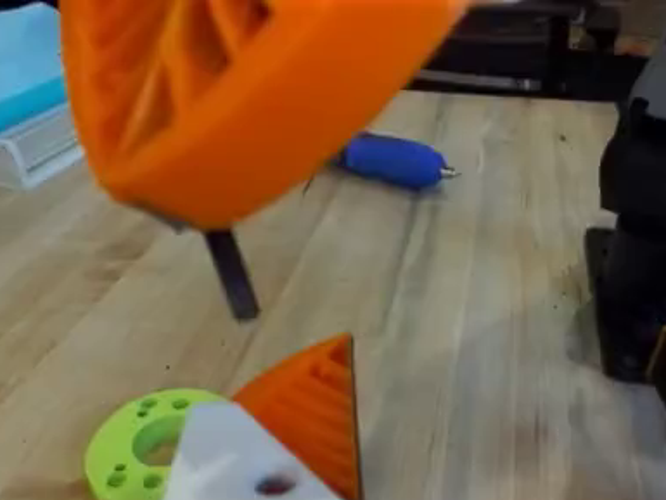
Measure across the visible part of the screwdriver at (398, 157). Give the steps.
True span ≈ 4.5 cm
Edge pixels: (392, 183), (404, 139)
Apparent span = √((404 - 392)² + (183 - 139)²) = 46 px
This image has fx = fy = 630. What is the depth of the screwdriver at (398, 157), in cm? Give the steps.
Distance = focal length × true span / apparent span = 630 × 4.5 / 46 = 61.6 cm
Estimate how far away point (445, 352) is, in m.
0.44
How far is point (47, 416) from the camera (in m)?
0.40
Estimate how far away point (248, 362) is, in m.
0.43
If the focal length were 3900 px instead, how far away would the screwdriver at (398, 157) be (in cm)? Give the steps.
Distance = focal length × true span / apparent span = 3900 × 4.5 / 46 = 381.5 cm
